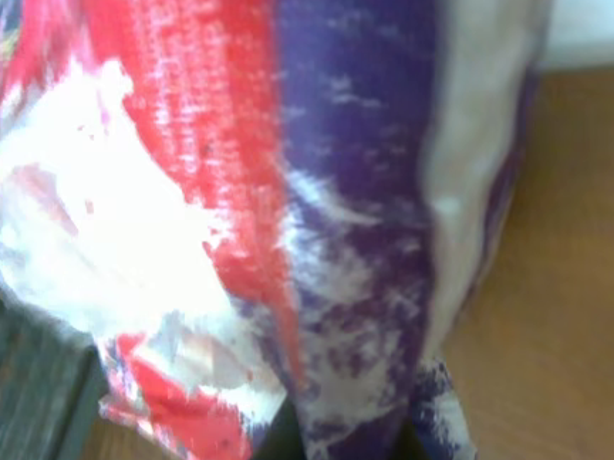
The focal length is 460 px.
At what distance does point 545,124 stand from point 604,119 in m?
0.036

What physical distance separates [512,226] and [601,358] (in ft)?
0.304

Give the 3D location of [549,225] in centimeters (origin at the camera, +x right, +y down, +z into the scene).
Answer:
(14.7, -0.3, 26.9)

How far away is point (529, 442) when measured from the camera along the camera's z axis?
24.1 centimetres

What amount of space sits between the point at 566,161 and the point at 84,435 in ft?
1.997

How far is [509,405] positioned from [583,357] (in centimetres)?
4.9

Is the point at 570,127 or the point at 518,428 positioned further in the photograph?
the point at 570,127

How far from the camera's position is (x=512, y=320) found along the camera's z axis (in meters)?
0.267

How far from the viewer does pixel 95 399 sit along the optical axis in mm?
590

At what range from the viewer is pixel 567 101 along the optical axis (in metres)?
0.285

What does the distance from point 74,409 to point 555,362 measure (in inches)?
21.53

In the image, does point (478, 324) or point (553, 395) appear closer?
point (553, 395)

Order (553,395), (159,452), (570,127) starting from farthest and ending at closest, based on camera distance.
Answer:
(159,452) > (570,127) > (553,395)

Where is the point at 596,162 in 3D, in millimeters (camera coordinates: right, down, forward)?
(172, -40, 260)

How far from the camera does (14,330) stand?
513mm

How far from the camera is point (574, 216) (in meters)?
0.260

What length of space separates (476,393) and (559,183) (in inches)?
5.42

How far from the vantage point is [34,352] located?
53.1 cm

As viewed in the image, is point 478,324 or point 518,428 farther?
point 478,324

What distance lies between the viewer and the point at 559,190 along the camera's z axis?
27.1cm

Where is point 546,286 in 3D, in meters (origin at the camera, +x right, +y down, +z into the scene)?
(0.140, 0.033, 0.260)

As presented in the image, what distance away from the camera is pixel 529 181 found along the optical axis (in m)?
0.287

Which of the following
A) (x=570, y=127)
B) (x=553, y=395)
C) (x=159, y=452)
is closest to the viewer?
(x=553, y=395)
